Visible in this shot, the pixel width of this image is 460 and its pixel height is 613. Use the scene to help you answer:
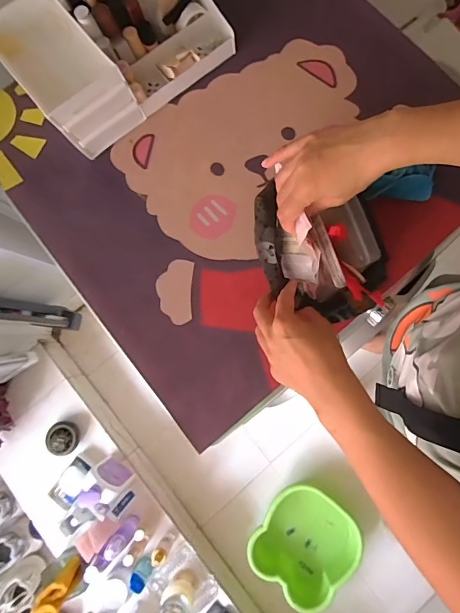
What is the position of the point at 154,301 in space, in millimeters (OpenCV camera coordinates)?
(-92, -11, 518)

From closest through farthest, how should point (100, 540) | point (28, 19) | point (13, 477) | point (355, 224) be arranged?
1. point (355, 224)
2. point (28, 19)
3. point (100, 540)
4. point (13, 477)

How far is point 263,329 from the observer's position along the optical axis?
16.16 inches

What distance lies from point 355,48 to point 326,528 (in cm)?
121.3

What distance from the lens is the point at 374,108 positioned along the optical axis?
1.633ft

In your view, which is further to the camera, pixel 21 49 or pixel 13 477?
pixel 13 477

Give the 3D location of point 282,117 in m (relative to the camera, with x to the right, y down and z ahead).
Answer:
(0.075, -0.265, 0.519)

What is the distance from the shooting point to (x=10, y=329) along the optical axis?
1129 mm

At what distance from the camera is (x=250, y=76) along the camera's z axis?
0.526 metres

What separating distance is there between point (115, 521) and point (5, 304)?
59.2cm

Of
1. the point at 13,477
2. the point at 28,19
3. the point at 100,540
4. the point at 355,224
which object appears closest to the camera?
the point at 355,224

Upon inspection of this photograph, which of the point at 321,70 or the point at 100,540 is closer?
the point at 321,70

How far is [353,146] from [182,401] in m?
0.349

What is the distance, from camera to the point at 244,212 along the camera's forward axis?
513 mm

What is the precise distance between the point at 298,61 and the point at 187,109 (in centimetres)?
17.2

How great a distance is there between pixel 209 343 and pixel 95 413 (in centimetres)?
83.9

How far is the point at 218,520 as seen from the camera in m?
1.277

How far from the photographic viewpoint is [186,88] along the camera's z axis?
0.533m

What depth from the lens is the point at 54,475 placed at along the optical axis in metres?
1.202

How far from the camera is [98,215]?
0.539 meters

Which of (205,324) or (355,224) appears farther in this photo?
(205,324)

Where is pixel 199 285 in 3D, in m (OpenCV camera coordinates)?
(-0.037, -0.031, 0.516)

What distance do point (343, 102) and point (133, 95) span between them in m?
0.281
